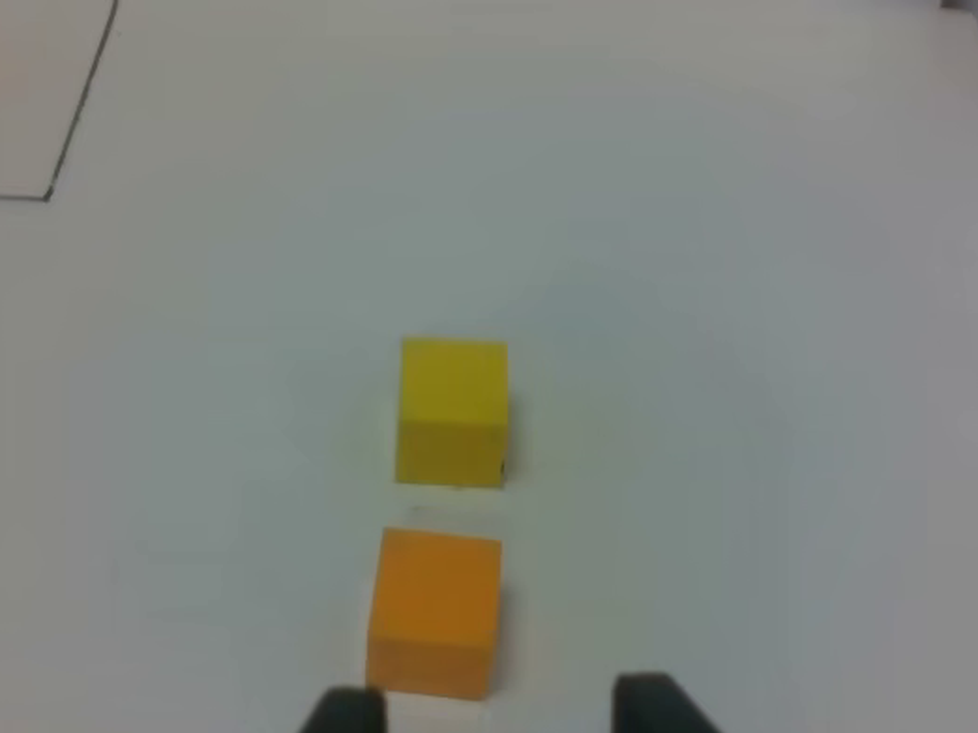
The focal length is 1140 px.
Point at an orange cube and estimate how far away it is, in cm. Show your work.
Position in the image: (433, 612)
Edge pixels: (426, 694), (442, 535)
Apparent size = √((442 − 426)² + (694 − 535)²) = 160 px
Actual size ≈ 5.4 cm
Depth = focal length × actual size ÷ apparent size = 1140 × 5.4 ÷ 160 = 38.5 cm
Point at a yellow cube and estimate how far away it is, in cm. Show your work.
Position in the image: (452, 411)
Edge pixels: (450, 484), (458, 340)
Apparent size = √((458 − 450)² + (484 − 340)²) = 144 px
Actual size ≈ 5.5 cm
Depth = focal length × actual size ÷ apparent size = 1140 × 5.5 ÷ 144 = 43.5 cm
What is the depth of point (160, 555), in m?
0.416
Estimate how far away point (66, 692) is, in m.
0.380
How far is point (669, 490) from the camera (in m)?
0.450
